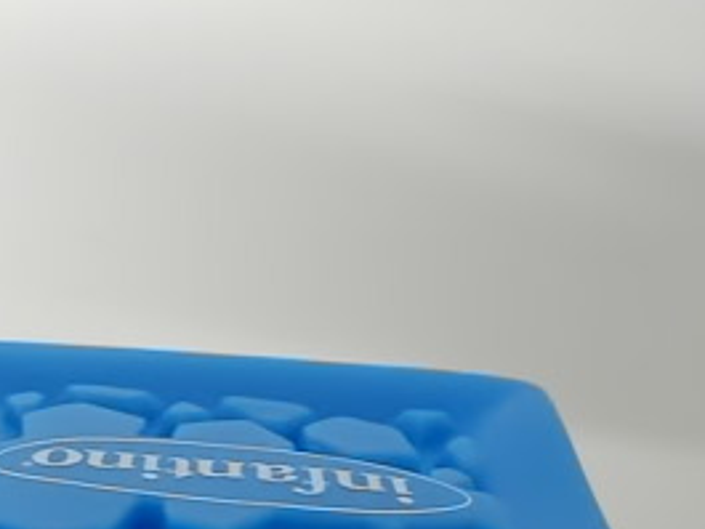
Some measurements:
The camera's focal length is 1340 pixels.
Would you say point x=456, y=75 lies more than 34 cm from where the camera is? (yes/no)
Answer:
No.
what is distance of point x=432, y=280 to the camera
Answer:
It's roughly 24.9 cm from the lens.
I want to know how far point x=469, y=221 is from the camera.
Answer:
That's 24.7 cm.
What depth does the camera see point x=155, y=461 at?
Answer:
9.2 cm.
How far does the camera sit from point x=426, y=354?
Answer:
Looks like 25.2 cm.
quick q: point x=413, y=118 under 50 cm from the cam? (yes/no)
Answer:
Yes.
